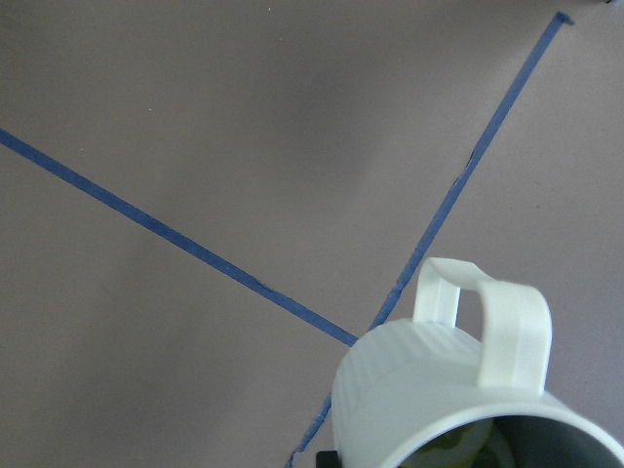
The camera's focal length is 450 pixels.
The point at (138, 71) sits 35.9cm from the camera.
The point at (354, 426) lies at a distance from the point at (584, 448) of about 6.8cm.
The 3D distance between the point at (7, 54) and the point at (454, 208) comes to 38.0cm.
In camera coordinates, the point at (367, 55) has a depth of 37.9cm.
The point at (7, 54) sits 34.7cm from the camera.
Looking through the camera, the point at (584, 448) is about 13.4cm away.
